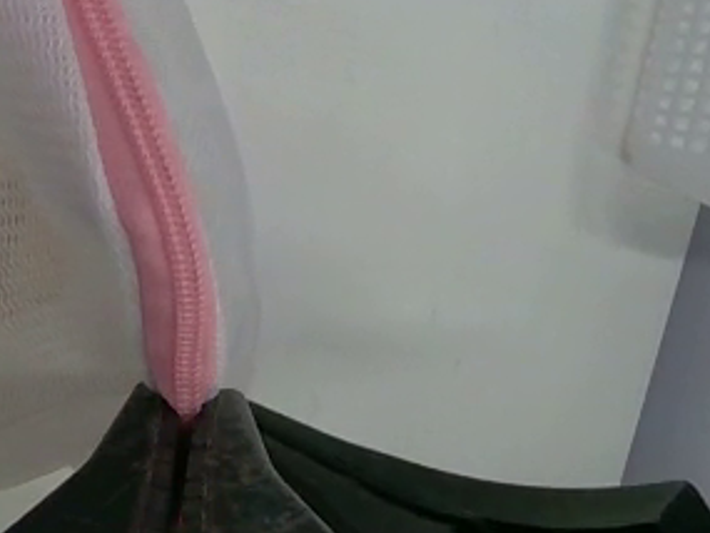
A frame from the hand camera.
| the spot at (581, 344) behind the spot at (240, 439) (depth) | 49.7 cm. |
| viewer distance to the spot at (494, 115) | 46.7 cm. |
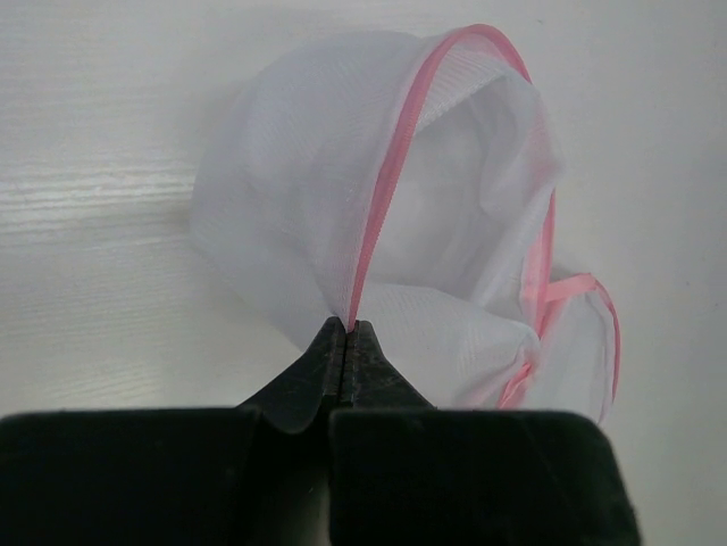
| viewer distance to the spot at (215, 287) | 23.7 cm. |
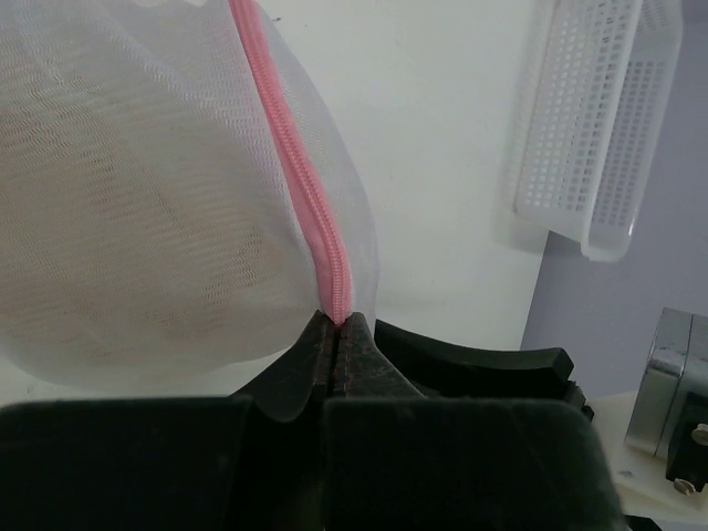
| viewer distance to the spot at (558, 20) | 53.0 cm. |
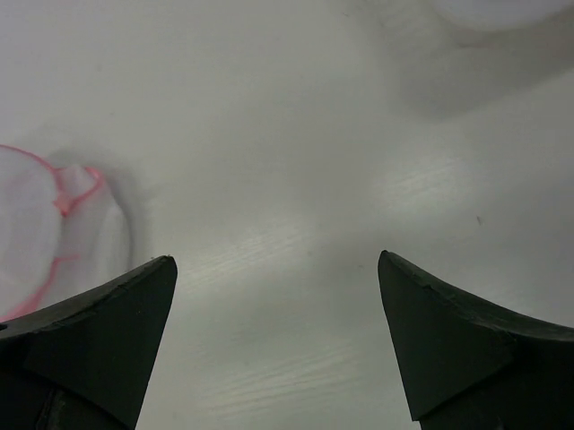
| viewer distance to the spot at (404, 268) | 12.5 cm. |
